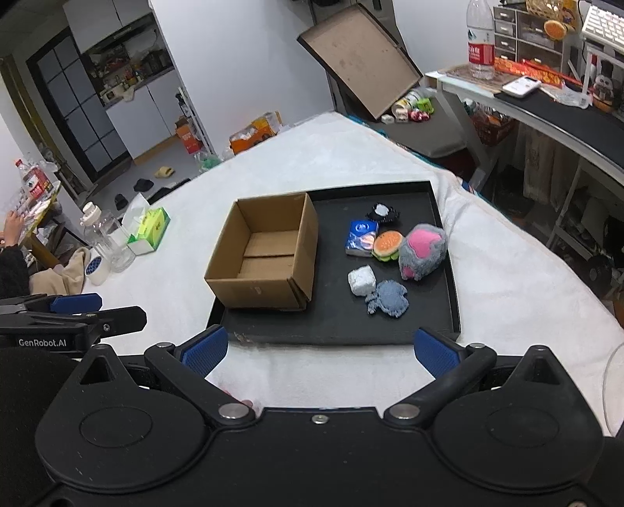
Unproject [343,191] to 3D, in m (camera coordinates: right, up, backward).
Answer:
(0.054, 0.145, -0.637)

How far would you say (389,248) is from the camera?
49.7cm

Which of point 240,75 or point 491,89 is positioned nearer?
point 491,89

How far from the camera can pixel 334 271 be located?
0.533 meters

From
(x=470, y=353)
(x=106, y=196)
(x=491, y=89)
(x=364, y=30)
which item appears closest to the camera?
(x=470, y=353)

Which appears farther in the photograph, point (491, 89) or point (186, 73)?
point (186, 73)

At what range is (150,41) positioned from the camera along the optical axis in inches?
81.61

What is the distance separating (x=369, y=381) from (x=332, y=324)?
0.115 metres

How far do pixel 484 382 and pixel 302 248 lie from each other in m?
0.401

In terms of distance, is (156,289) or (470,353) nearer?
(470,353)

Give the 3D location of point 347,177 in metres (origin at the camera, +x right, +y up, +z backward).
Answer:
(0.072, 0.201, -0.717)

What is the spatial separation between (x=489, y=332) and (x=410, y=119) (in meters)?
0.814

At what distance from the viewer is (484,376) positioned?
7.4cm

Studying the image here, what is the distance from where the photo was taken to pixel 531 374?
2.63 inches

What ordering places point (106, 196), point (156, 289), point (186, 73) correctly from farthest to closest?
point (106, 196), point (186, 73), point (156, 289)

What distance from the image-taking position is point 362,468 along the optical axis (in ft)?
0.133

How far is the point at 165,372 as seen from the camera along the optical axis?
69 mm

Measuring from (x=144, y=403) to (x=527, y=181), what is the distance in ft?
3.246

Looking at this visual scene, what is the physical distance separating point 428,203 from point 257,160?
22.47 inches

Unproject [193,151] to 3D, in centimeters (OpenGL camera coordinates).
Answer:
(-107.6, 89.9, -222.3)

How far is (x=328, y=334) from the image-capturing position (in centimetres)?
45.6

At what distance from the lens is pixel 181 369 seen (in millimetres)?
71

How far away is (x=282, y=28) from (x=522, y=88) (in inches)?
64.72
